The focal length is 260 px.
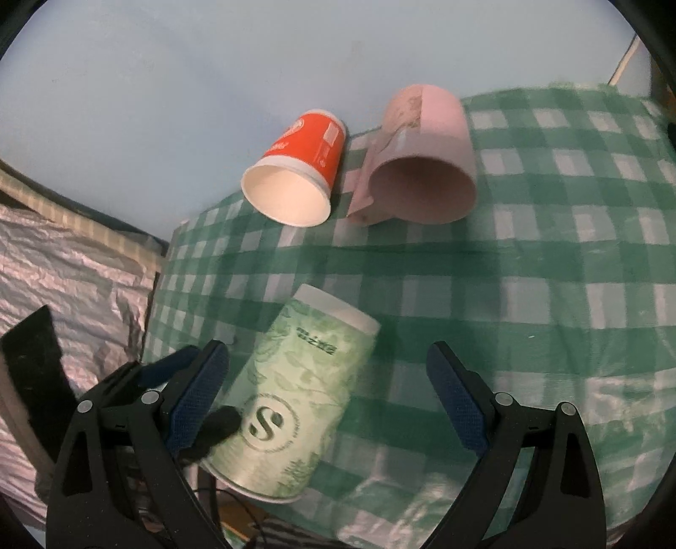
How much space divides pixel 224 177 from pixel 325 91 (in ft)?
0.70

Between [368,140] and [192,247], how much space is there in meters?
0.33

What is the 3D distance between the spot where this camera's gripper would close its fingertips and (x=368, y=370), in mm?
59

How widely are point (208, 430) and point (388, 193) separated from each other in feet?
0.61

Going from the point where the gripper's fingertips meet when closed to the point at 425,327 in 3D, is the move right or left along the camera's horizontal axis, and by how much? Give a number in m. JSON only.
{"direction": "right", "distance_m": 0.062}

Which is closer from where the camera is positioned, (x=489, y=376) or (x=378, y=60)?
(x=489, y=376)

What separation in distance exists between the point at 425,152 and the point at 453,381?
0.371 feet

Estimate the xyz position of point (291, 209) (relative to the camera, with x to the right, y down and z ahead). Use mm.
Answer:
(-38, -68, 262)

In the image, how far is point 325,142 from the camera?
21.9 centimetres

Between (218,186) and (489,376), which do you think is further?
(218,186)

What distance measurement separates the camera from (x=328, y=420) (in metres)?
0.12

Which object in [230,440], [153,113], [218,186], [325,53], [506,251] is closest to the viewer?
[230,440]

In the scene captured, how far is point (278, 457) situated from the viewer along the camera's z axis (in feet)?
0.34

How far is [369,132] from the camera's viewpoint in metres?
0.26

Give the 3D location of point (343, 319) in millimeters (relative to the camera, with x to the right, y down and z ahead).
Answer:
(7, 23, 136)

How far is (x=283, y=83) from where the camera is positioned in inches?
8.38

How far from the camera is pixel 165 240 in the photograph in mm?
592

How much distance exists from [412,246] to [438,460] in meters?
0.15

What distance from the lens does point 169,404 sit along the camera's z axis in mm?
63

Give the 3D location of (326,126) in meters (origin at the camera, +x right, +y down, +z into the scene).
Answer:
(-0.002, -0.146, 0.227)

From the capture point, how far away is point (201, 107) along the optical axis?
23.5 cm

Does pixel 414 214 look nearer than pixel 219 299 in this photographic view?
Yes

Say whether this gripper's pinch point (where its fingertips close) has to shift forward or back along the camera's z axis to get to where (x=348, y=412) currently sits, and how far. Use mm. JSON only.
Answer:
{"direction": "forward", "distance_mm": 39}

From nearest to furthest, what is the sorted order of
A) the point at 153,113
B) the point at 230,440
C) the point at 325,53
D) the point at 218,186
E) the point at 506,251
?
the point at 230,440 → the point at 506,251 → the point at 325,53 → the point at 153,113 → the point at 218,186

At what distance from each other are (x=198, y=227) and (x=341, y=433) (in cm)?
40.4

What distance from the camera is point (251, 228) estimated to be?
12.49 inches

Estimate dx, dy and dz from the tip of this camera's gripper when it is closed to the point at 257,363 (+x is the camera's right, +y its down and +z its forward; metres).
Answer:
(-0.040, 0.012, 0.004)
